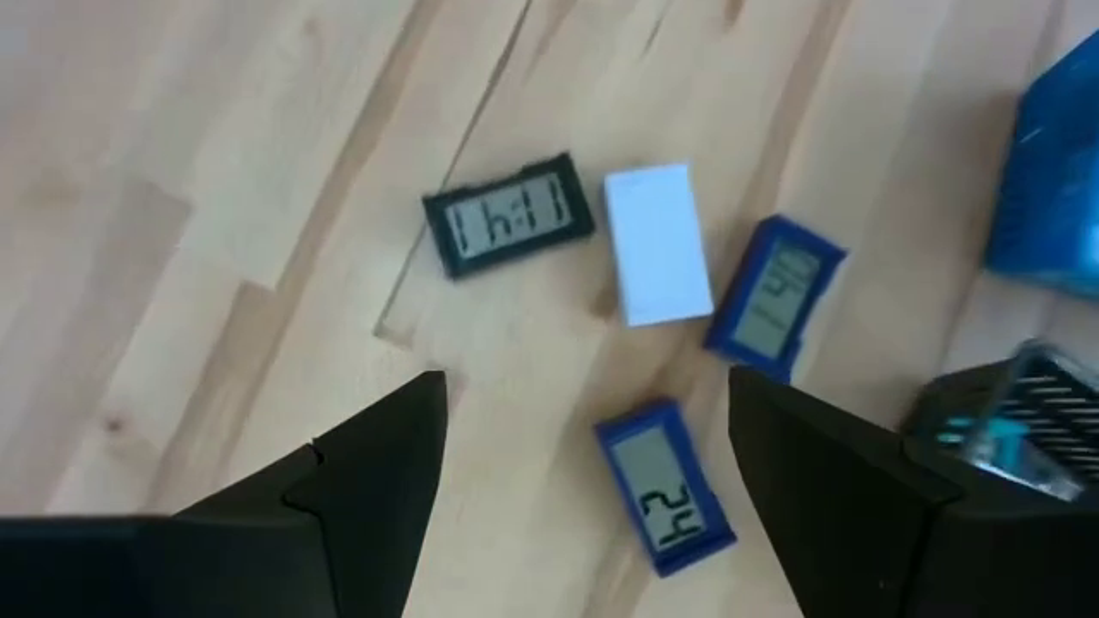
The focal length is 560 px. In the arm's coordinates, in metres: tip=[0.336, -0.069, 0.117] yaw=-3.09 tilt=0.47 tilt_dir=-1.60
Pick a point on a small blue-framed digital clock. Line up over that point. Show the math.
Small blue-framed digital clock: pixel (673, 507)
Going straight down, the gripper lands at: (559, 384)
Error right in the image ≈ 0.045 m
Error up in the image ≈ -0.047 m
Image right, in the arm's axes = (cos(yaw), sin(yaw)) = (cos(-3.09), sin(-3.09)) = (-0.999, -0.052)
Image up, in the arm's axes = (-sin(yaw), cos(yaw)) = (0.052, -0.999)
Move = error right · image right + error up · image up = 0.045 · (-0.999, -0.052) + (-0.047) · (0.052, -0.999) = (-0.047, 0.045) m
New position = tip + move = (0.336, -0.069) + (-0.047, 0.045) = (0.289, -0.024) m
Length of the move = √((-0.047)² + 0.045²) = 0.065 m
Lined up already (within 0.02 m)? 0.065 ≥ 0.02, so no
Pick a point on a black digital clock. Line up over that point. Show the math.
Black digital clock: pixel (498, 220)
Going straight down, the gripper lands at: (559, 384)
Error right in the image ≈ -0.026 m
Error up in the image ≈ 0.065 m
Image right, in the arm's axes = (cos(yaw), sin(yaw)) = (cos(-3.09), sin(-3.09)) = (-0.999, -0.052)
Image up, in the arm's axes = (-sin(yaw), cos(yaw)) = (0.052, -0.999)
Move = error right · image right + error up · image up = -0.026 · (-0.999, -0.052) + 0.065 · (0.052, -0.999) = (0.029, -0.064) m
New position = tip + move = (0.336, -0.069) + (0.029, -0.064) = (0.365, -0.133) m
Length of the move = √(0.029² + (-0.064)²) = 0.070 m
Lined up already (within 0.02 m)? 0.070 ≥ 0.02, so no
